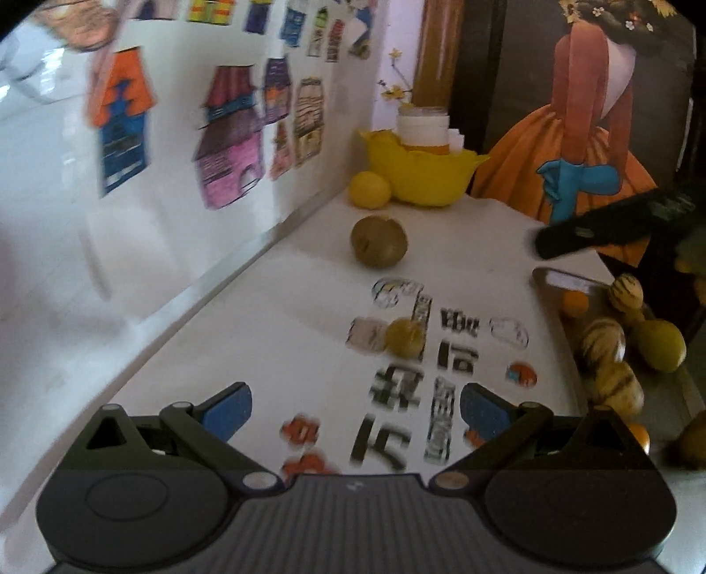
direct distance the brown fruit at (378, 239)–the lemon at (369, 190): 170 mm
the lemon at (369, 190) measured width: 62 mm
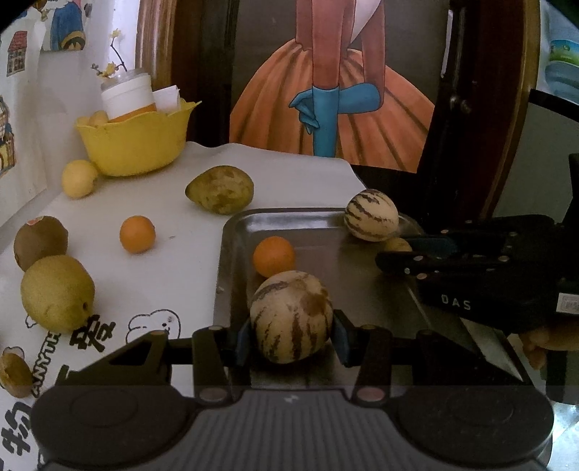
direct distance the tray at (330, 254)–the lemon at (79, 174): 344 mm
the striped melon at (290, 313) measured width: 43 mm
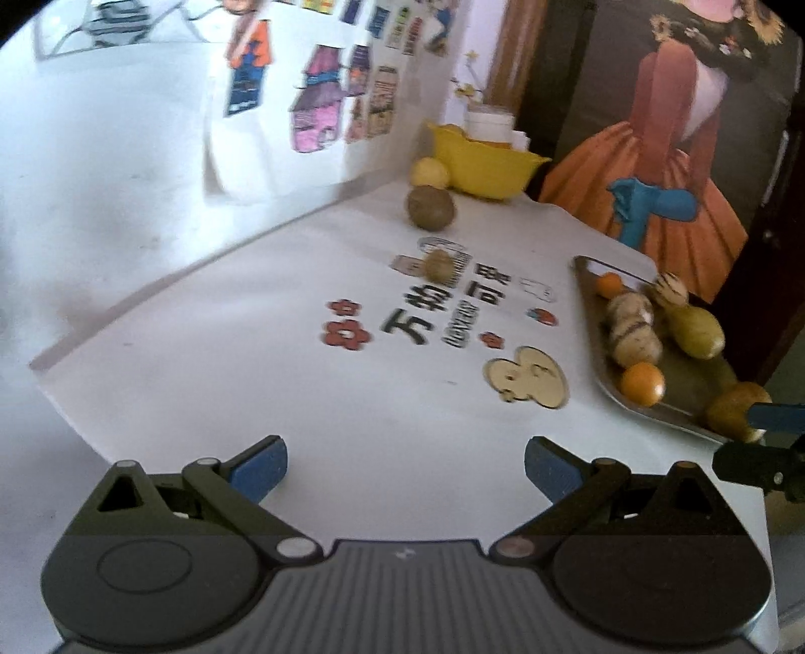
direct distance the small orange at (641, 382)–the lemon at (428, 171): 433 mm
